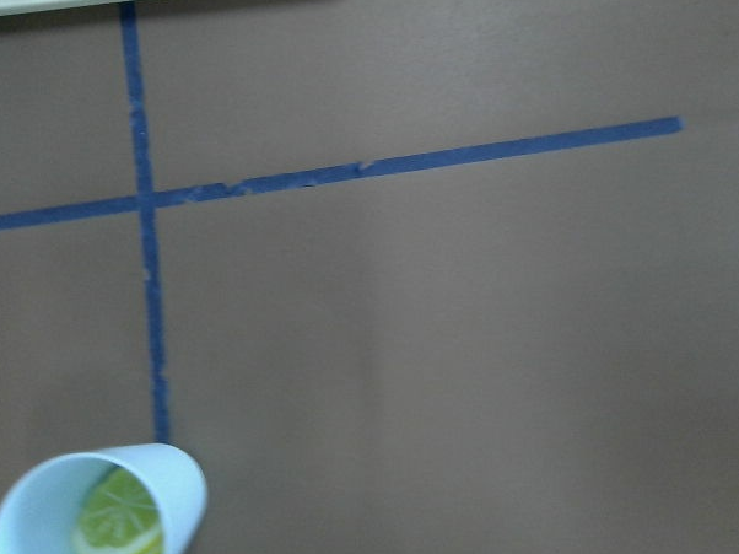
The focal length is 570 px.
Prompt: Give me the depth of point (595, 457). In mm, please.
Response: About 319 mm.

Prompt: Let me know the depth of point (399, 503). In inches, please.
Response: About 12.6 in.

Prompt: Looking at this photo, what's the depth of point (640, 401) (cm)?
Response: About 32.2 cm.

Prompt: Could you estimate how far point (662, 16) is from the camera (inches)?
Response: About 13.6 in.

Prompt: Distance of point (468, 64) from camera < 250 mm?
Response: No.

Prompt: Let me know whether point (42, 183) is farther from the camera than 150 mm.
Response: Yes.

